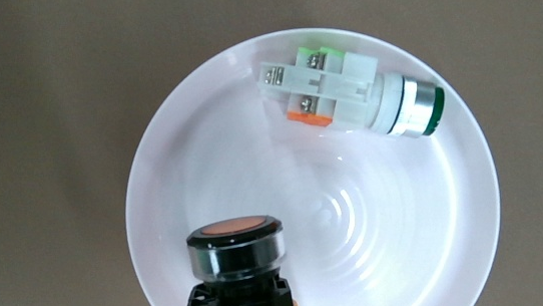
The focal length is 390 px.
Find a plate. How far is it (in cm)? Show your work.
Pixel: (391, 219)
Edges: (133, 162), (498, 233)
Size in the image = √((498 - 133)² + (233 - 162)²) = 372 px
Real size ≈ 18.3 cm
Depth = focal length · real size / size in the image = 390 · 18.3 / 372 = 19.2 cm
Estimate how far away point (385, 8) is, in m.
0.19
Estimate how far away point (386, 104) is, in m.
0.17
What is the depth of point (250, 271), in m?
0.14
